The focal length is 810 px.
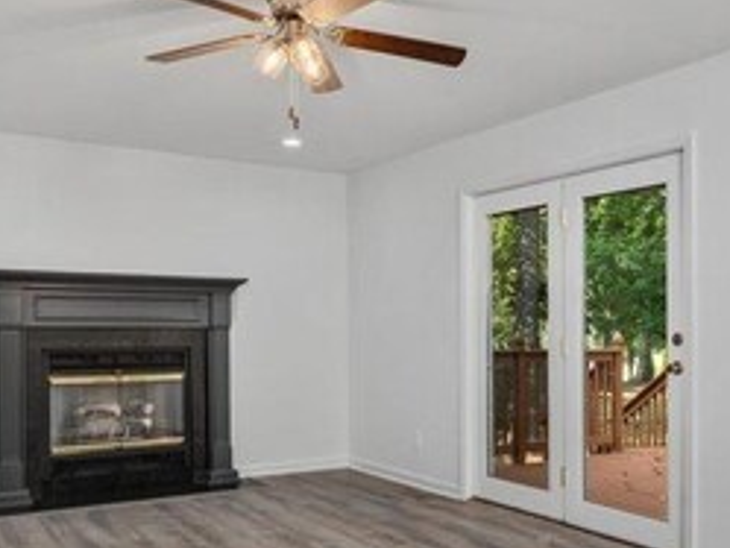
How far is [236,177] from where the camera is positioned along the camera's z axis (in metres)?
6.44

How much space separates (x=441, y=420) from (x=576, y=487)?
1272mm

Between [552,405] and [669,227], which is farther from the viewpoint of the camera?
[552,405]

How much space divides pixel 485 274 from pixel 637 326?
1381 millimetres

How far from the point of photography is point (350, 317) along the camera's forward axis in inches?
267

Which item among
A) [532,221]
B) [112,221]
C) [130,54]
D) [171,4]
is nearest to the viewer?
[171,4]

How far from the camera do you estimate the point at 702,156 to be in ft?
12.4

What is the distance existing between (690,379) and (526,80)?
1.75 metres

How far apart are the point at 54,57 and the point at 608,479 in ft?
11.8

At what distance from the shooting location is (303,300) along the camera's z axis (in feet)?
21.8

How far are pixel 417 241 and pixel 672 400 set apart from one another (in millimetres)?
2480

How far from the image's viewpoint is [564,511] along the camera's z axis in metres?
4.61

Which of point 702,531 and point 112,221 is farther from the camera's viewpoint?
point 112,221

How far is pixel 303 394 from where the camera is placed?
6.57 metres

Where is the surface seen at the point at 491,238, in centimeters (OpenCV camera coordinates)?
(86, -22, 536)

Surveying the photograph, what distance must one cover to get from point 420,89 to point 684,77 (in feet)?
4.49

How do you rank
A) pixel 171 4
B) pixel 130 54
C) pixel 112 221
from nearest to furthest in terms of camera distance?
pixel 171 4, pixel 130 54, pixel 112 221

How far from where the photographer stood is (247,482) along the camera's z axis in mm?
6108

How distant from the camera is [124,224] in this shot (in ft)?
19.8

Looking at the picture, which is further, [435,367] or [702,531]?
[435,367]

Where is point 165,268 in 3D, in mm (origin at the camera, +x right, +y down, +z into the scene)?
(-1407, -18, 6165)

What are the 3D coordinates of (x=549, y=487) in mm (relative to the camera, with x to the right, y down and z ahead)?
(1136, 1307, 4757)

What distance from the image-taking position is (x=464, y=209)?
5451 mm
